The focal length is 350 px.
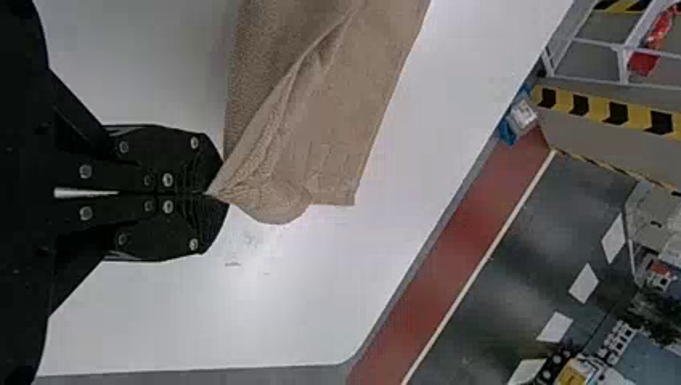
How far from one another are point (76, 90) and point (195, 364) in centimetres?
31.2

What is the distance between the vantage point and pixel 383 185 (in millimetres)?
464

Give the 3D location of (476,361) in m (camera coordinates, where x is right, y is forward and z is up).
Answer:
(1.504, 3.992, -1.971)

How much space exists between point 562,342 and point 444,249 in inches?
260.62

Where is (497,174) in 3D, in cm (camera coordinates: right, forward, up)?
(104.9, 241.1, 11.8)

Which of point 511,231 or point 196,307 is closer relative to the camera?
point 196,307

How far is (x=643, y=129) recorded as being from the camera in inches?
70.33

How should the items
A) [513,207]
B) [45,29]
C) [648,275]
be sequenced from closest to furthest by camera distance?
[45,29] < [513,207] < [648,275]

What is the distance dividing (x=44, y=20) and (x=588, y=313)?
9.671m

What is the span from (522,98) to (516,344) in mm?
4089

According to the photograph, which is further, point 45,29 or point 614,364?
point 614,364

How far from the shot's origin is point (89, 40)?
228mm

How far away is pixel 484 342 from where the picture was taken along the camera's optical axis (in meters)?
3.882

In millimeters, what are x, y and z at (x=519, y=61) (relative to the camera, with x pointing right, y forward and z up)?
(271, 539, 202)

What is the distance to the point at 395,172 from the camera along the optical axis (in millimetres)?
469

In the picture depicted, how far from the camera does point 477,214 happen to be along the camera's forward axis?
247.5 centimetres

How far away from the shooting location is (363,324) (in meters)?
0.576

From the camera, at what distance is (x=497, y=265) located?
315.2cm

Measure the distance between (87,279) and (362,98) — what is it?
29.9 centimetres

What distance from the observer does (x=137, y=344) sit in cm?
34.0

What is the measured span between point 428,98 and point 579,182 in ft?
12.890

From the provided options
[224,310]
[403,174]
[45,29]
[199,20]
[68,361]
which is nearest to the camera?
[45,29]

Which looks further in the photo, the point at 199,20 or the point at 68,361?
the point at 68,361
